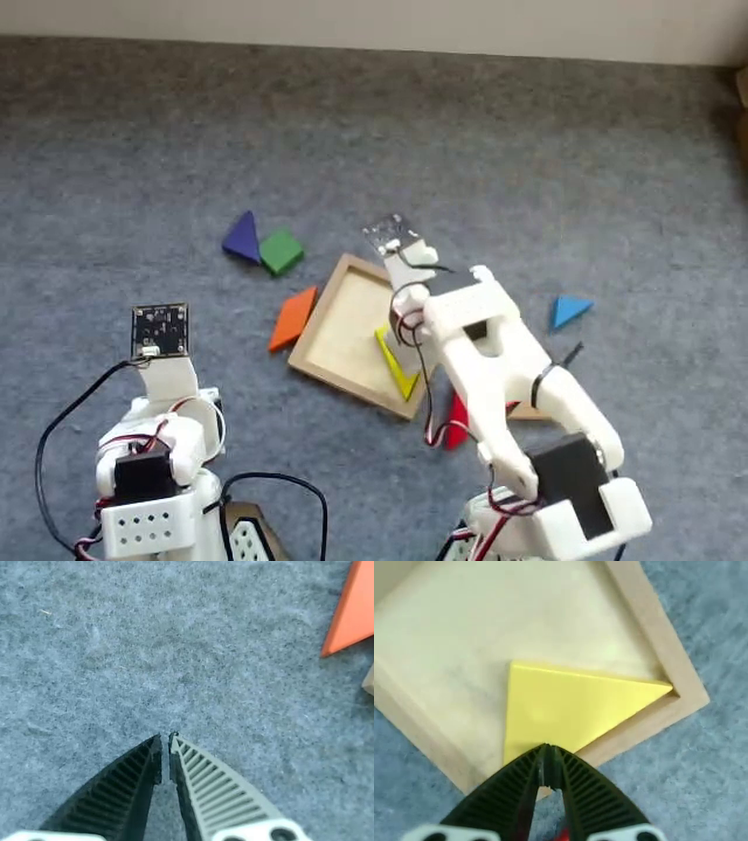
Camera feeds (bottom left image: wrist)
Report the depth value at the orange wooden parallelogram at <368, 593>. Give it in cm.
That's 12.8 centimetres.

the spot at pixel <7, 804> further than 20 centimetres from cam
no

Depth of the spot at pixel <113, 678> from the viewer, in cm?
It's roughly 13.6 centimetres from the lens.

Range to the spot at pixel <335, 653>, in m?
Somewhere near 0.136 metres.

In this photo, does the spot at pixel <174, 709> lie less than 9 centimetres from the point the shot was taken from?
no

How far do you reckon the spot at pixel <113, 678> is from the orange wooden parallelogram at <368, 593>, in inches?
Looks like 4.4 inches.

